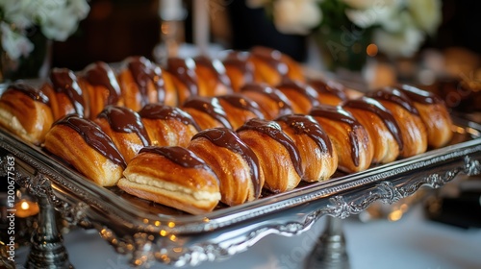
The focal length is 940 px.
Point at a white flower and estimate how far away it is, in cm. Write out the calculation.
Position in the image: (398, 41)
Edge pixels: (374, 41), (423, 40)
Size in pixels = √((423 - 374)² + (41 - 40)²) = 49 px
Actual size ≈ 7.9 cm
Depth = focal length × actual size / size in pixels = 940 × 7.9 / 49 = 151.6 cm
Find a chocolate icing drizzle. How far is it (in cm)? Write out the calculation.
Position in the image: (94, 137)
Edge pixels: (65, 116), (126, 164)
Size in pixels = √((126 - 65)² + (164 - 116)²) = 78 px
Actual size ≈ 8.1 cm
Depth = focal length × actual size / size in pixels = 940 × 8.1 / 78 = 97.6 cm
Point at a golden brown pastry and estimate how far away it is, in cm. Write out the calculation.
Position in the image: (172, 180)
Edge pixels: (127, 166), (219, 192)
Size in pixels = √((219 - 127)² + (192 - 166)²) = 96 px
Actual size ≈ 9.3 cm
Depth = focal length × actual size / size in pixels = 940 × 9.3 / 96 = 91.1 cm
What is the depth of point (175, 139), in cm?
105.4
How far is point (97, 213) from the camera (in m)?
0.866
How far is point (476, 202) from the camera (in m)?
1.261
